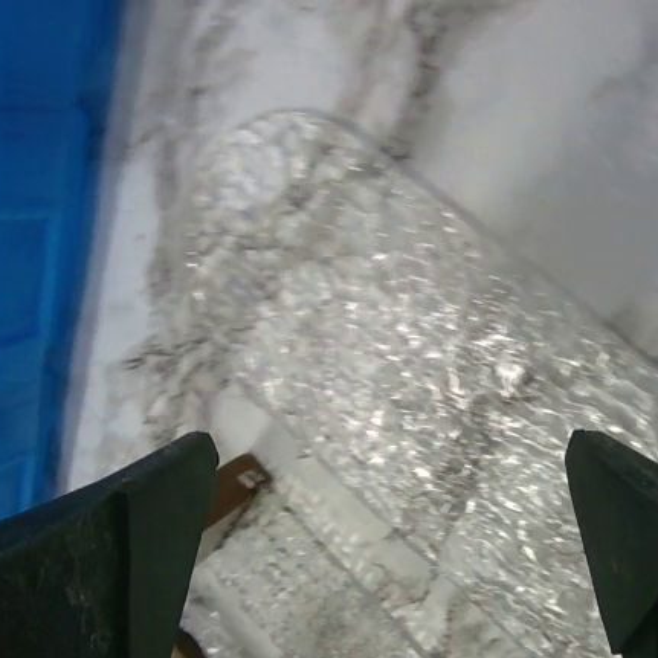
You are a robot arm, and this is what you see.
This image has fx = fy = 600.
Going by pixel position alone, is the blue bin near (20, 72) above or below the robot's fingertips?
Above
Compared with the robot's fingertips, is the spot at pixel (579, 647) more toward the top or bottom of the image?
Bottom
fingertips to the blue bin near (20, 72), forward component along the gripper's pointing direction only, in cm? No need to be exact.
12cm
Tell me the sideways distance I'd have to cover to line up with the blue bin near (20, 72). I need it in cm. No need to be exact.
Left 12cm
